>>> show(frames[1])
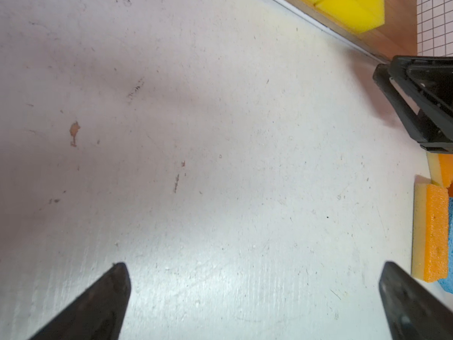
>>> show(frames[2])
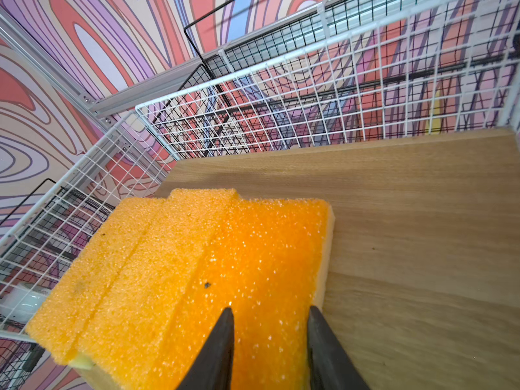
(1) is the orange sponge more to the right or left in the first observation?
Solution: right
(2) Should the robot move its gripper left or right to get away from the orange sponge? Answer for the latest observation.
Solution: right
